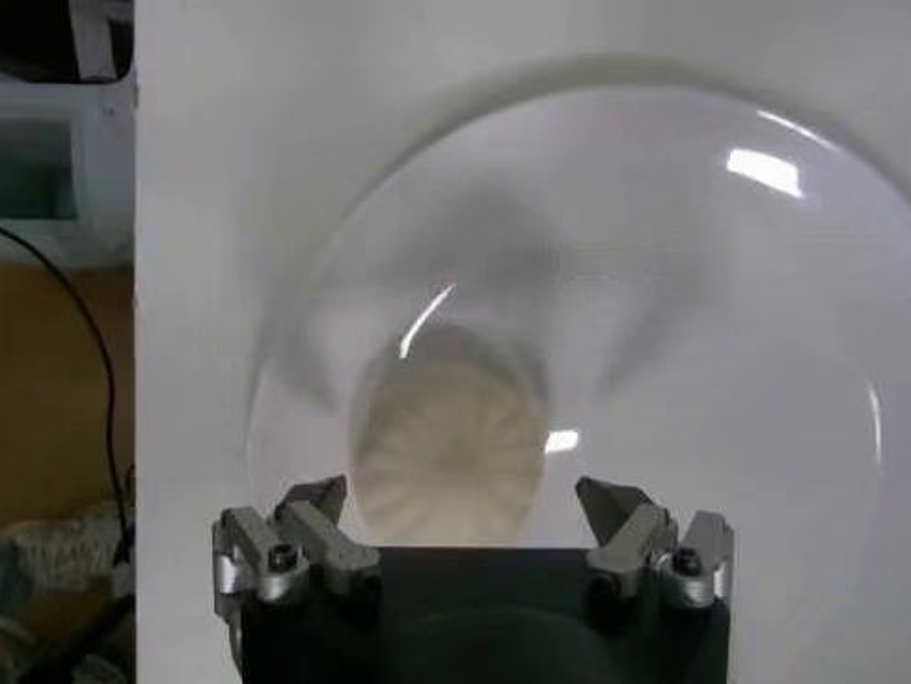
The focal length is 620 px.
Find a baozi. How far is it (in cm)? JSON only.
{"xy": [448, 446], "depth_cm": 27.3}
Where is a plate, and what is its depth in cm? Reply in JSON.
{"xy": [727, 334], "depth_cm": 27.3}
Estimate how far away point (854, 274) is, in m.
0.263
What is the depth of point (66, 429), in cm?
107.0
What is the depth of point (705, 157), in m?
0.257
